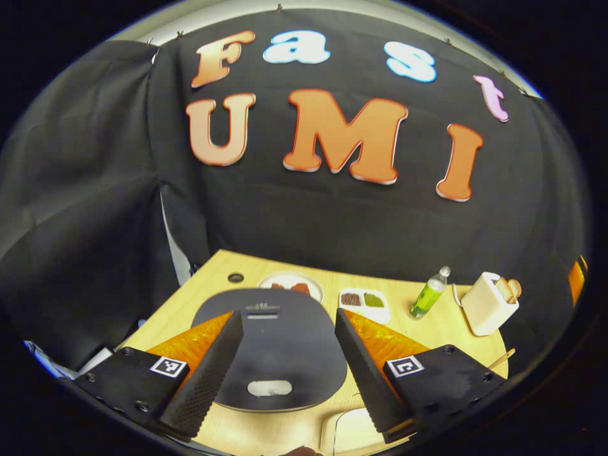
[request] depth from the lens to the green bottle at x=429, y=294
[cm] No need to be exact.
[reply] 46 cm.
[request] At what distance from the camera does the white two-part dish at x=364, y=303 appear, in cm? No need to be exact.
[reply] 56 cm.
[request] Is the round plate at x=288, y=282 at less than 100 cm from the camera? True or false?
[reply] True.
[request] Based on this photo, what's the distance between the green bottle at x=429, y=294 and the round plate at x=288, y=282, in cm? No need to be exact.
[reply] 44 cm.
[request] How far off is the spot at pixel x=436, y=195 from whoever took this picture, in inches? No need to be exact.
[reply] 22 in.
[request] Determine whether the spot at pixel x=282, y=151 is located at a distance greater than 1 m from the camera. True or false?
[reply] False.
